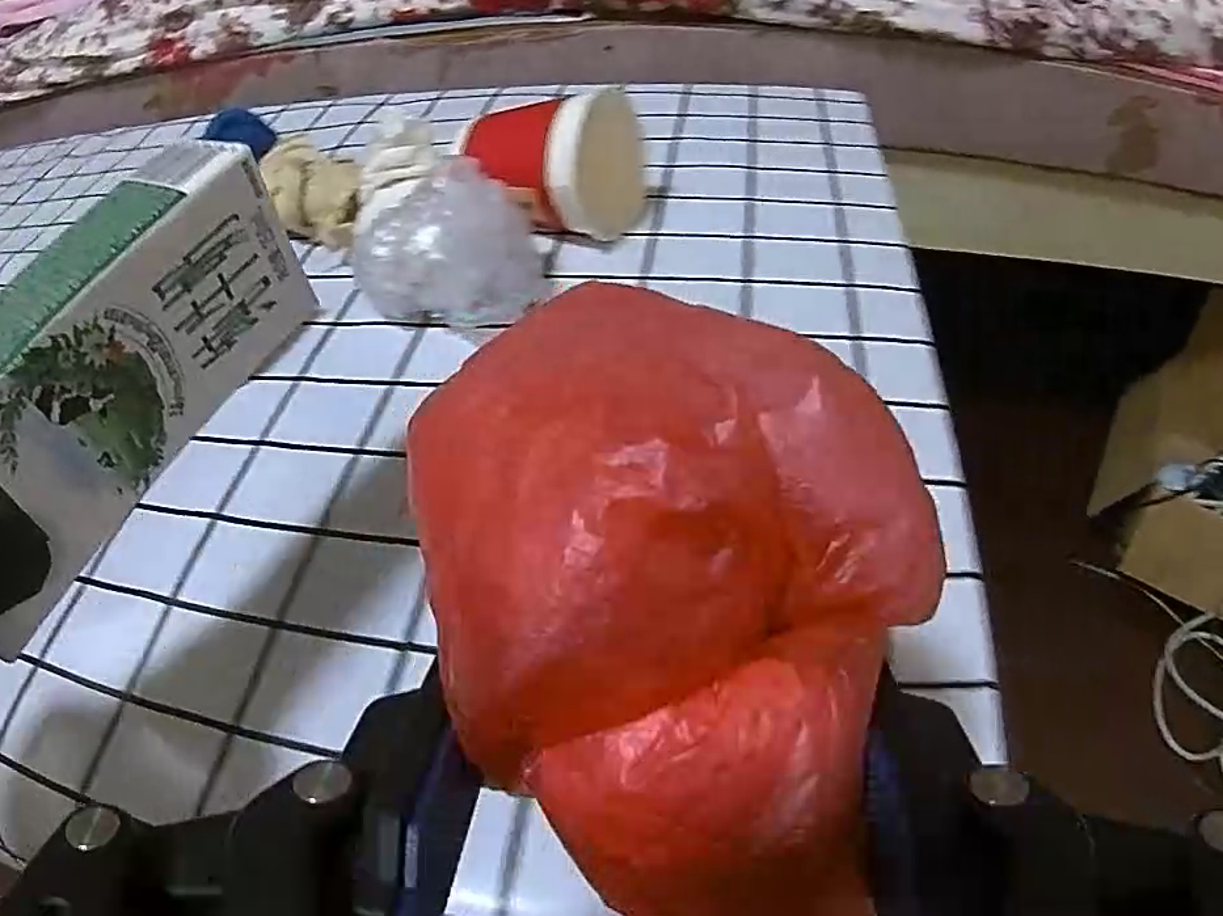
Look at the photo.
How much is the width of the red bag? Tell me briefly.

Roughly 5.8 cm.

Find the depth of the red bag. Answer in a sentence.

I'd say 8.7 cm.

